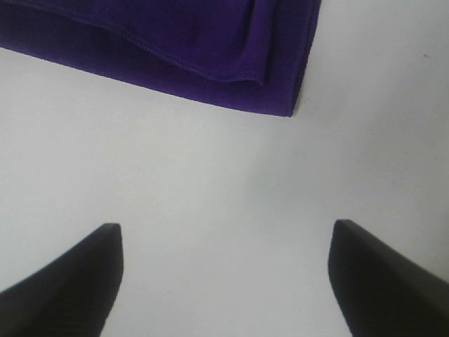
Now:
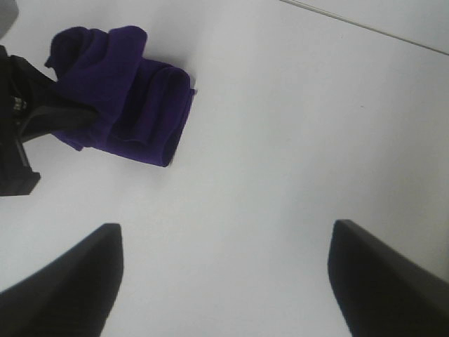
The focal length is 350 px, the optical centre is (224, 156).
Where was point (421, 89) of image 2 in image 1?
out of view
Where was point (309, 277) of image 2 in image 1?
[312, 290]
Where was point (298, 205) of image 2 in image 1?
[307, 194]
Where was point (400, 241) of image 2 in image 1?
[446, 253]
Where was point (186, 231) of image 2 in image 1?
[149, 218]
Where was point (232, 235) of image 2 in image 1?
[212, 228]
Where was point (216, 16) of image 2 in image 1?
out of view
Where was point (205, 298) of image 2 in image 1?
[172, 306]
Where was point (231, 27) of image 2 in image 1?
out of view
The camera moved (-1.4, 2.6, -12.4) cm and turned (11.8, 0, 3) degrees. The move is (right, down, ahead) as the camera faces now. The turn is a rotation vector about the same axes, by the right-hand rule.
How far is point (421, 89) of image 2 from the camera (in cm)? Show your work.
Match in image 1: out of view, so can't triangulate
Depth by eye ~ 38.1 cm
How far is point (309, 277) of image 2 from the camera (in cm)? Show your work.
Match in image 1: (312, 290)
Lens distortion: small
Corrected for the turn = (312, 290) rotated by (-11.8, 0, -3) degrees = (331, 375)
Disparity in y = 375 - 277 = 98 px
Pixels from centre = 375 - 156 = 219 px
Depth = (focal length * move down - pixels from centre * move ahead) / disparity = (350 * 2.6 - 219 * (-12.4)) / 98 = (910 - (-2715.6)) / 98 = 3625.6 / 98 = 37.0 cm
